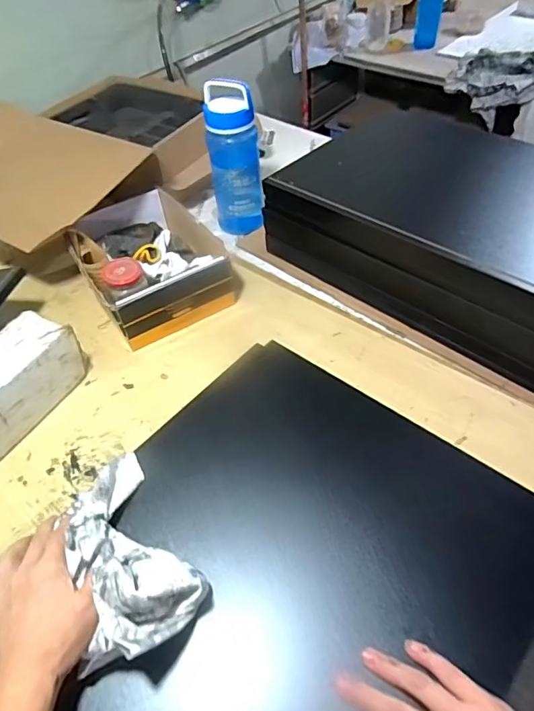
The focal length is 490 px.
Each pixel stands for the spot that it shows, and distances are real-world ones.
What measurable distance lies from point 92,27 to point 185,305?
959 millimetres

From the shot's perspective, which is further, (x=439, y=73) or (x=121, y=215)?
(x=439, y=73)

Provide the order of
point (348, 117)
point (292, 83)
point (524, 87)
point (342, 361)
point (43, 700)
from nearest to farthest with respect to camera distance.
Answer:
point (43, 700) → point (342, 361) → point (524, 87) → point (292, 83) → point (348, 117)

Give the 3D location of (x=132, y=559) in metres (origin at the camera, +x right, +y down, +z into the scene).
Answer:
(-0.119, 0.182, 0.438)

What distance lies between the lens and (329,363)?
2.629ft

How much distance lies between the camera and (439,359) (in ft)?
2.600

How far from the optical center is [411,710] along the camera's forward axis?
0.347 m

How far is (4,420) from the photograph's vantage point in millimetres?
695

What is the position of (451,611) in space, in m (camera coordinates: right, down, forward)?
(0.188, 0.261, 0.501)

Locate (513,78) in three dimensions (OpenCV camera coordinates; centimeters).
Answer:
(74.3, -83.5, 148.6)

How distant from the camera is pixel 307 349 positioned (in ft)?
2.699

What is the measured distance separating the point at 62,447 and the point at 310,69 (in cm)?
179.8

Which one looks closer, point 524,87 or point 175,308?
point 175,308

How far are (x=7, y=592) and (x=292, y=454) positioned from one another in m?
0.307

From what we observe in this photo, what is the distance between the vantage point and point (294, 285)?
948 millimetres

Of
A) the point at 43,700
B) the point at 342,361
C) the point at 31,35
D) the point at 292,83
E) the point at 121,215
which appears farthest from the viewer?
the point at 292,83

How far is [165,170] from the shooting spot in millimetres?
1068

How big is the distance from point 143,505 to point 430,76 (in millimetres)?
1721

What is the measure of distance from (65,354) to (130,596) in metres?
0.459

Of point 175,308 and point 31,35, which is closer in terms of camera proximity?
point 175,308

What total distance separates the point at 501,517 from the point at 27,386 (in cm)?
63.3

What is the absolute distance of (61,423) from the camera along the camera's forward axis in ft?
2.478

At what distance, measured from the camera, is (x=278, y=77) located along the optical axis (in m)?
1.971
